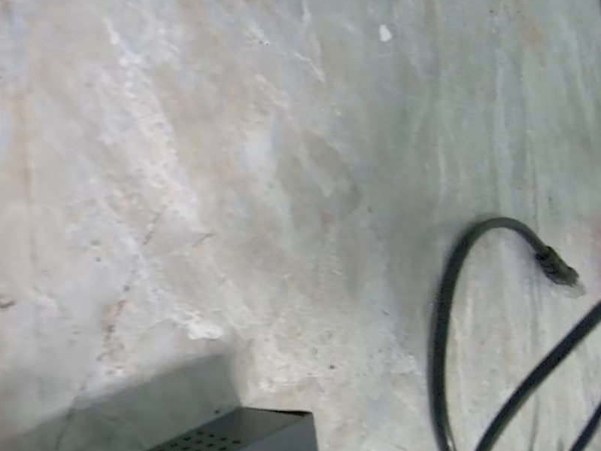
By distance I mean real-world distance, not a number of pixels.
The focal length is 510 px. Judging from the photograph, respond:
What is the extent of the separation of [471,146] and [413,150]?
0.197 ft

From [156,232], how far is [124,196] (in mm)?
14

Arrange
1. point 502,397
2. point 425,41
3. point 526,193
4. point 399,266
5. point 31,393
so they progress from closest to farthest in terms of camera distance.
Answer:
point 31,393 < point 399,266 < point 425,41 < point 502,397 < point 526,193

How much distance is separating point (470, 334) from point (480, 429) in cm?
4.6

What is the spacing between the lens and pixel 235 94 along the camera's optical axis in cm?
18.2

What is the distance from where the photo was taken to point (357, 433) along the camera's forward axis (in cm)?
21.2

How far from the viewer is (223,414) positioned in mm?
157

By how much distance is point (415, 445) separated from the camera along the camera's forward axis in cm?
24.4

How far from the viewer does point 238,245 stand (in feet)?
0.57

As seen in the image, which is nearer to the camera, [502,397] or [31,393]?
[31,393]

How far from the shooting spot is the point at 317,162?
0.21m

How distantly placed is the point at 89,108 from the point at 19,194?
1.27 inches

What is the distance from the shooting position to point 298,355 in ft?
0.62

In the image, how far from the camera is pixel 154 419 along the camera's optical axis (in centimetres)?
13.6

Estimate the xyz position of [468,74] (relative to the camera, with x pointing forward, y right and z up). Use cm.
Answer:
(32.4, 7.9, 7.0)

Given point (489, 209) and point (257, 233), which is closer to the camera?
point (257, 233)

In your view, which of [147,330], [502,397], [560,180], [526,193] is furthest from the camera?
[560,180]

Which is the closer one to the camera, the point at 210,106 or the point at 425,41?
the point at 210,106

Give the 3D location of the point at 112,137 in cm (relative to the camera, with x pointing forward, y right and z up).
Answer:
(13.9, -5.2, 2.4)

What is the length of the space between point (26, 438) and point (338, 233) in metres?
0.14

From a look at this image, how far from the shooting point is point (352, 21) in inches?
9.57

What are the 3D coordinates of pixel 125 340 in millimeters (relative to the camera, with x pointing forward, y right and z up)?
(132, -47, -29)

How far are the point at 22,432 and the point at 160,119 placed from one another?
94mm
